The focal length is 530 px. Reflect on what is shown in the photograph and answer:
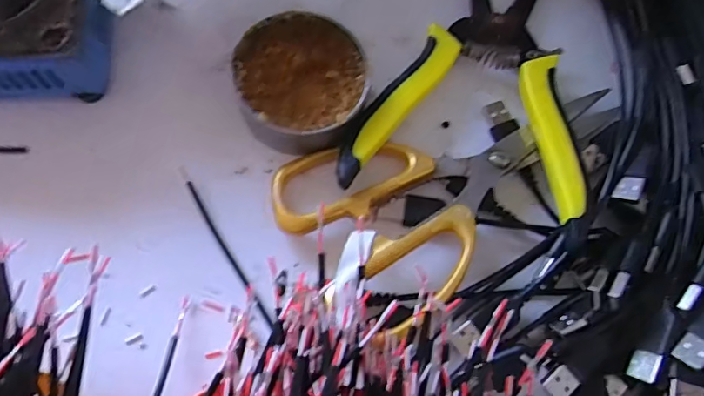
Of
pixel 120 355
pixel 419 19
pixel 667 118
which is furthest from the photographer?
pixel 419 19

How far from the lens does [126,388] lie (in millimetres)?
228

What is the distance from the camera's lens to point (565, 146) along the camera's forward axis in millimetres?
245

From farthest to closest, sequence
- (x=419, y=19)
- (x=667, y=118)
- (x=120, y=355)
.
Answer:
(x=419, y=19) → (x=667, y=118) → (x=120, y=355)

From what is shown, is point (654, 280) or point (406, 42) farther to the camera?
point (406, 42)

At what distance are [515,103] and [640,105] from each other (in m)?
0.061

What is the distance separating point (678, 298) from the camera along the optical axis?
223mm

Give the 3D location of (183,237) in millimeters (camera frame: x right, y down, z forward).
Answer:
(-77, 18, 245)

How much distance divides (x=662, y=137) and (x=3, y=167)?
312 mm

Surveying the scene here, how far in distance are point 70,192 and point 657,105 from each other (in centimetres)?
28.7

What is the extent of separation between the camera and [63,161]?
253 mm

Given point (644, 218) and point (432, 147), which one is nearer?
point (644, 218)

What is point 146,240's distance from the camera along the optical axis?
0.244m

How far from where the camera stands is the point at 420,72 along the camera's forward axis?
0.857 feet

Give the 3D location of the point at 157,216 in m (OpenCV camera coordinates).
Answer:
(-0.090, 0.008, 0.247)

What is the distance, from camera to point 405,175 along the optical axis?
0.820 ft

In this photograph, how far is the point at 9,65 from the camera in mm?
224

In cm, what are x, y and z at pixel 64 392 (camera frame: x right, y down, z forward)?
(-10.2, 6.9, 19.4)

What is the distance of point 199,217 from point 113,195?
42 millimetres

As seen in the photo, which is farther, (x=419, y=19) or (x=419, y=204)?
(x=419, y=19)

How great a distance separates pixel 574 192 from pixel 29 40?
0.245 meters

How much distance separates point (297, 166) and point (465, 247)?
0.288 feet

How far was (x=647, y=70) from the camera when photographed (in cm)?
26.5
